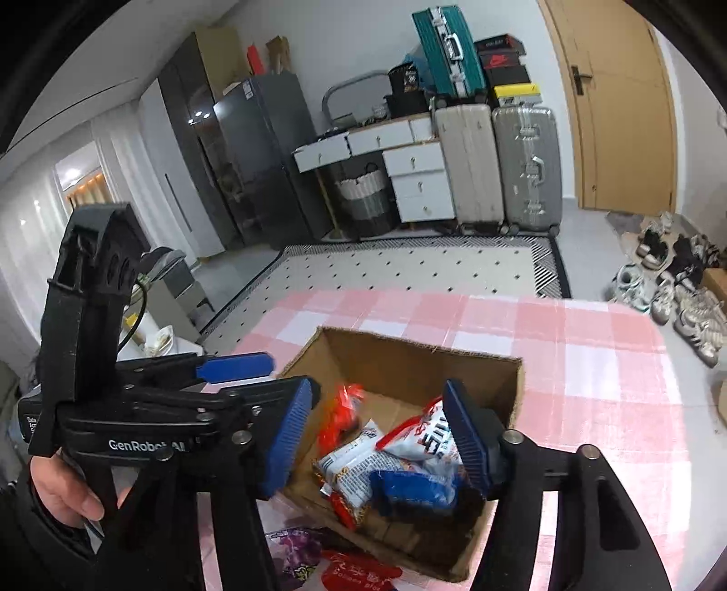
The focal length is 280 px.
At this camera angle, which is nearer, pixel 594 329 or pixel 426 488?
pixel 426 488

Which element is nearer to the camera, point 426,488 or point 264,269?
point 426,488

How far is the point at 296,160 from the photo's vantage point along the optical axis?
1612mm

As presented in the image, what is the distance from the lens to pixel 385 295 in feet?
1.560

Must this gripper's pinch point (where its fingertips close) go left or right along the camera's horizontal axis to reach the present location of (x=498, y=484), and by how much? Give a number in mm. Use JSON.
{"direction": "right", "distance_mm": 33}

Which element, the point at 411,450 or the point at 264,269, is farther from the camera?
the point at 264,269

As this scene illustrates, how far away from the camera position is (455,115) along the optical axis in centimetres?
113.8

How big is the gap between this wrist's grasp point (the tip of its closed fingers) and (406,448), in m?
0.094

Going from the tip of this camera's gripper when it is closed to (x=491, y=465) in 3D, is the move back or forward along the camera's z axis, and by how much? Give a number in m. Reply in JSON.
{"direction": "back", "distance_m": 0.061}

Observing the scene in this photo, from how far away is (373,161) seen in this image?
172.0 cm

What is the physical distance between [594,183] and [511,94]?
0.915 metres

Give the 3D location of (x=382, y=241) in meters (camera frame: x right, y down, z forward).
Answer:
(0.037, -0.479, 1.765)

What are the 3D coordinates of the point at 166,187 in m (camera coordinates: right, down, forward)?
(-2.344, -1.425, 2.222)

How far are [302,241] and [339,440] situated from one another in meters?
2.008

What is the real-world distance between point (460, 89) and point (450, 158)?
0.418 meters

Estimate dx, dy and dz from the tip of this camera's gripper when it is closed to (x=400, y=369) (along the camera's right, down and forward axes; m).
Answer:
(0.021, 0.013, 0.125)

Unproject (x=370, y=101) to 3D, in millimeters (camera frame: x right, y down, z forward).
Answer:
(-43, -1490, 1531)

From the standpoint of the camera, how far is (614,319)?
11.11 inches

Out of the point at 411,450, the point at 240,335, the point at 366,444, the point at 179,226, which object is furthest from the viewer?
the point at 179,226

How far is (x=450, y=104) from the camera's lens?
1.153 meters

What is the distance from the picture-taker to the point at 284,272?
1822 millimetres

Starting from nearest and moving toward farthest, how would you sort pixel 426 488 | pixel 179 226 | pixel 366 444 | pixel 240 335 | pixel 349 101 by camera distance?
pixel 426 488 → pixel 366 444 → pixel 240 335 → pixel 349 101 → pixel 179 226

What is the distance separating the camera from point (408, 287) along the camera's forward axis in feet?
4.199

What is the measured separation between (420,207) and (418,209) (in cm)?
1.8

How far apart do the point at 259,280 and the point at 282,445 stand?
197.9 centimetres

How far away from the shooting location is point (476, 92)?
1052 millimetres

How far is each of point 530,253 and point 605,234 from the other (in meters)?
0.612
